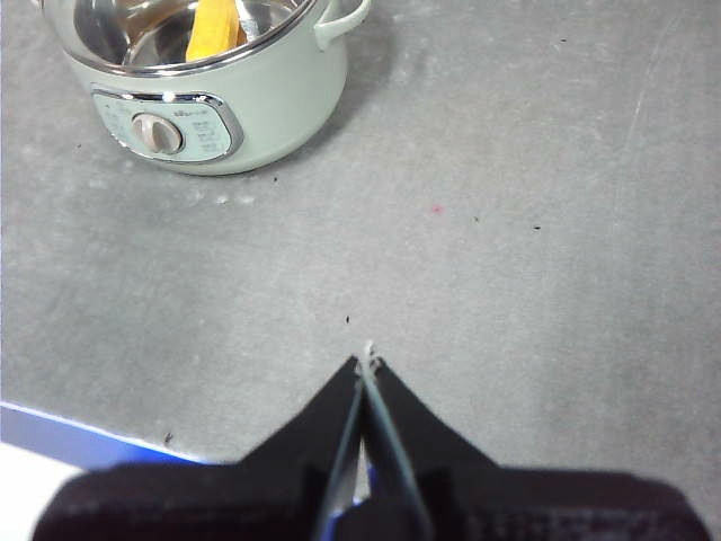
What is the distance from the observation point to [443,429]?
92 mm

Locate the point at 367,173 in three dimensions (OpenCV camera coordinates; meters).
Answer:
(-0.002, -0.092, 0.487)

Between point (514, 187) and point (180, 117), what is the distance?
0.293m

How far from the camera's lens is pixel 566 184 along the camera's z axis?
46.7cm

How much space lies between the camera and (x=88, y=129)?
53.2cm

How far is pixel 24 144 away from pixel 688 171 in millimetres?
653

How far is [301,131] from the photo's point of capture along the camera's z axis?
0.467 metres

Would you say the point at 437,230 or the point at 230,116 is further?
the point at 437,230

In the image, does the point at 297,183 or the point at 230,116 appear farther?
the point at 297,183

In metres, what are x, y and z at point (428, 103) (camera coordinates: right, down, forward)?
(0.061, -0.170, 0.522)

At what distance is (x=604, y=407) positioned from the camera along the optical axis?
14.77 inches

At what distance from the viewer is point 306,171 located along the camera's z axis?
1.613 feet

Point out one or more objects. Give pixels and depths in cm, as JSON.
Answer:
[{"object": "pot", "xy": [215, 102], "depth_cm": 39.4}, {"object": "blue strip", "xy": [79, 433], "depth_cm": 39.0}, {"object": "yellow-orange corn", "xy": [215, 27], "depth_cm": 48.7}]

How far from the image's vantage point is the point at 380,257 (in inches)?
17.49

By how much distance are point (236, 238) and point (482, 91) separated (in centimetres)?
29.1

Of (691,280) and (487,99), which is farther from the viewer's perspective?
(487,99)

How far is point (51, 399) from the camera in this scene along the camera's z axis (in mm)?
401

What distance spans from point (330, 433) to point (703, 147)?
522 millimetres
